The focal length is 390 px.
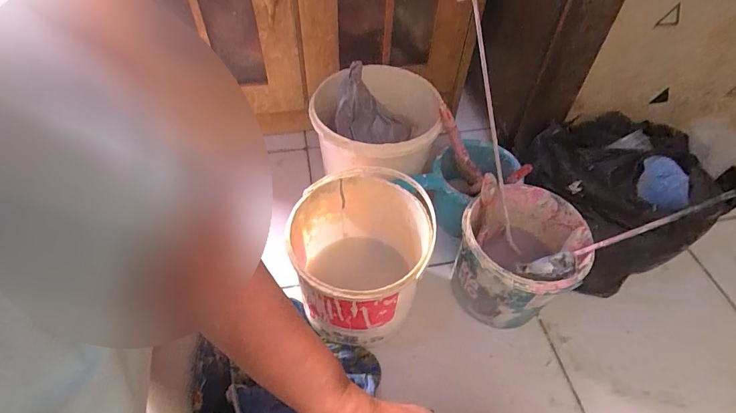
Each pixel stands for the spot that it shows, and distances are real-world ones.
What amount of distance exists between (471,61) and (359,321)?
0.57 m

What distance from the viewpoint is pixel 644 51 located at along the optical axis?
1.834ft

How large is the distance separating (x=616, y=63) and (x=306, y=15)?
1.564 ft

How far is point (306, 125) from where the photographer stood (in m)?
0.79

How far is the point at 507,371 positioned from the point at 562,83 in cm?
45.2

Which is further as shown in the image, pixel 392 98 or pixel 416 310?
pixel 392 98

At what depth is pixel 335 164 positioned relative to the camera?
0.58 meters

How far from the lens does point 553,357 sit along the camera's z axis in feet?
1.85

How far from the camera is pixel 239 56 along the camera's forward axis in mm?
679

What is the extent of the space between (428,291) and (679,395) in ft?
1.18

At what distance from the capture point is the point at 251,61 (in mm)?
686

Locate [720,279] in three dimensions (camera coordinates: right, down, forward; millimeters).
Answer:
(571, 118, 633)

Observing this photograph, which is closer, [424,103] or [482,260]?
[482,260]

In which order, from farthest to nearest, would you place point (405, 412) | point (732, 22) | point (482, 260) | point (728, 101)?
point (728, 101)
point (732, 22)
point (482, 260)
point (405, 412)

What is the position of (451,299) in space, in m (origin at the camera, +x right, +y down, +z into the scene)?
(0.129, 0.143, 0.606)

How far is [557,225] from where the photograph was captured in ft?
1.88

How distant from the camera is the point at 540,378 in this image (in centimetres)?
54.6

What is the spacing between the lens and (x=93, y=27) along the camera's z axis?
546mm

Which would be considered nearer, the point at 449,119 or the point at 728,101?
the point at 449,119

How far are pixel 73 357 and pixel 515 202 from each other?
53.8cm

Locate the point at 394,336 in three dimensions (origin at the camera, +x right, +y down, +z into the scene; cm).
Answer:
(3.9, 19.2, 57.7)

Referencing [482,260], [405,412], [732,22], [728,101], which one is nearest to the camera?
[405,412]

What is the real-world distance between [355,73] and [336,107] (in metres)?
0.07
